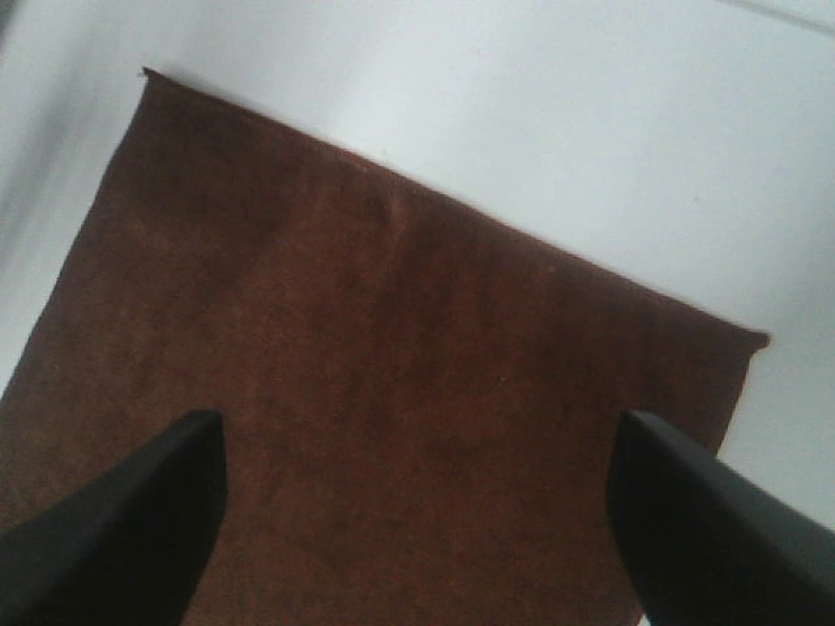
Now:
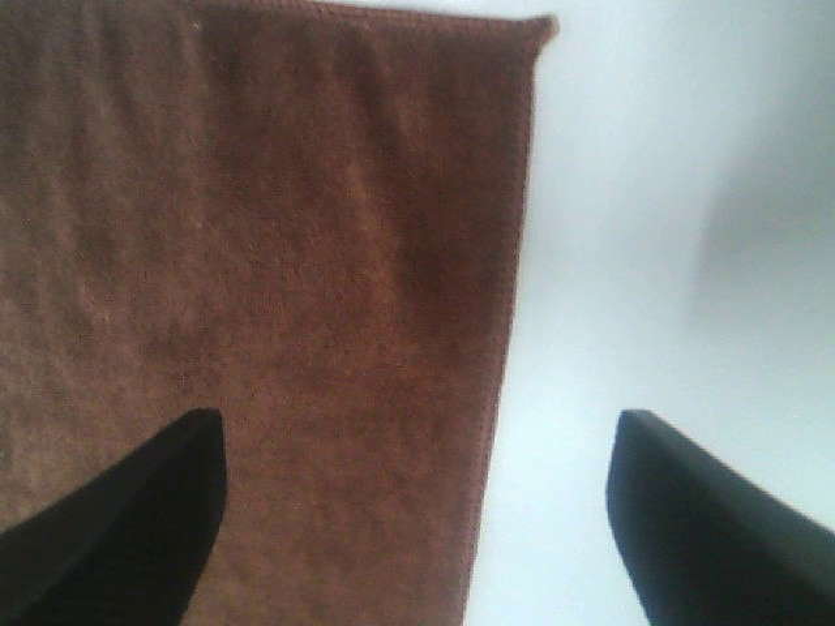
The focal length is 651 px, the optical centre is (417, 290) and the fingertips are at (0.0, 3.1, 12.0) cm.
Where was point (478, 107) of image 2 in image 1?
[712, 369]
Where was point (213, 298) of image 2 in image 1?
[491, 428]
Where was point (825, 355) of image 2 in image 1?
out of view
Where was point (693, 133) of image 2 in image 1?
out of view
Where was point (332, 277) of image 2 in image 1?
[582, 440]
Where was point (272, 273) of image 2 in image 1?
[540, 424]
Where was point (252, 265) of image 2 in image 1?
[528, 415]
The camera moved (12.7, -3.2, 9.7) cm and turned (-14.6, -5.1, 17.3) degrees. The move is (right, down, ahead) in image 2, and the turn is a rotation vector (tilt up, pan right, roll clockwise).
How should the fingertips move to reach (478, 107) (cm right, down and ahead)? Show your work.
Same point in image 1: (712, 369)
Lens distortion: small
With the camera's turn undone = (712, 369) rotated by (14.6, 5.1, -17.3) degrees = (776, 97)
Disparity in x = 776 - 478 = 298 px
Pixels from centre = 776 - 417 = 359 px
Depth = (focal length * move right - pixels from centre * move ahead) / disparity = (651 * 12.7 - 359 * 9.7) / 298 = (8267.7 - 3482.3) / 298 = 4785.4 / 298 = 16.1 cm
Right of the camera = (x - centre x) * depth / focal length = (478 - 417) * 16.1 / 651 = 1.5 cm
Down from the camera = (y - centre y) * depth / focal length = (107 - 290) * 16.1 / 651 = -4.5 cm
Offset = (right, down, depth) - fingertips = (1.5, -4.5, 16.1) - (0.0, 3.1, 12.0) = (1.5, -7.6, 4.1) cm
Would closing now pinch that exact spot? no
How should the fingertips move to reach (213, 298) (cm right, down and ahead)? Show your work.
Same point in image 1: (491, 428)
Lens distortion: small
With the camera's turn undone = (491, 428) rotated by (14.6, 5.1, -17.3) degrees = (561, 226)
Disparity in x = 561 - 213 = 348 px
Pixels from centre = 561 - 417 = 144 px
Depth = (focal length * move right - pixels from centre * move ahead) / disparity = (651 * 12.7 - 144 * 9.7) / 348 = (8267.7 - 1396.8) / 348 = 6870.9 / 348 = 19.7 cm
Right of the camera = (x - centre x) * depth / focal length = (213 - 417) * 19.7 / 651 = -6.2 cm
Down from the camera = (y - centre y) * depth / focal length = (298 - 290) * 19.7 / 651 = 0.2 cm
Offset = (right, down, depth) - fingertips = (-6.2, 0.2, 19.7) - (0.0, 3.1, 12.0) = (-6.2, -2.9, 7.7) cm
Would closing now pinch that exact spot? no
